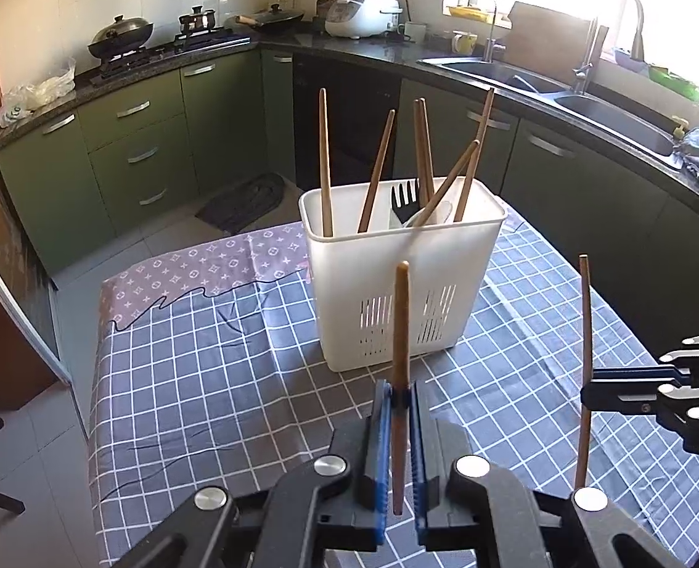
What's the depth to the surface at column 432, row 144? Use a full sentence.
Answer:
The surface at column 432, row 144 sits 105.3 centimeters from the camera.
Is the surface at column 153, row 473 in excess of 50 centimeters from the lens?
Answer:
No.
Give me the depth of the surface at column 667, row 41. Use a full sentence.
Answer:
The depth of the surface at column 667, row 41 is 73.5 centimeters.
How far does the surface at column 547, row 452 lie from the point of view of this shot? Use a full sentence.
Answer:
Seen from the camera, the surface at column 547, row 452 lies at a depth of 27.5 centimeters.
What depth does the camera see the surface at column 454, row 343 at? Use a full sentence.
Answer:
From where the picture was taken, the surface at column 454, row 343 is about 35.8 centimeters away.
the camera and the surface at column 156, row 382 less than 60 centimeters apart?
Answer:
Yes.
